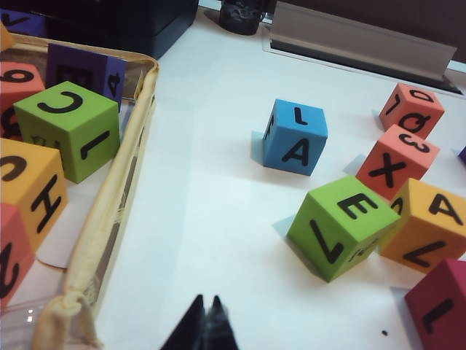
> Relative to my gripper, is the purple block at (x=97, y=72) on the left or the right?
left
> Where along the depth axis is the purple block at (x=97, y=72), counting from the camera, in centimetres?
28.5 cm
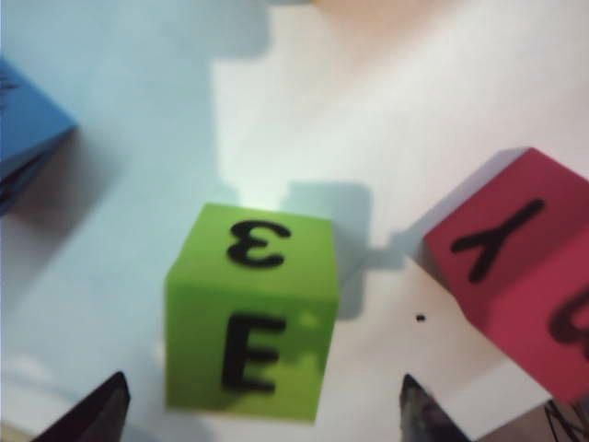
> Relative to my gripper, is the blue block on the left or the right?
left
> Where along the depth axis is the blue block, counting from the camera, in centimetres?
13.0 cm
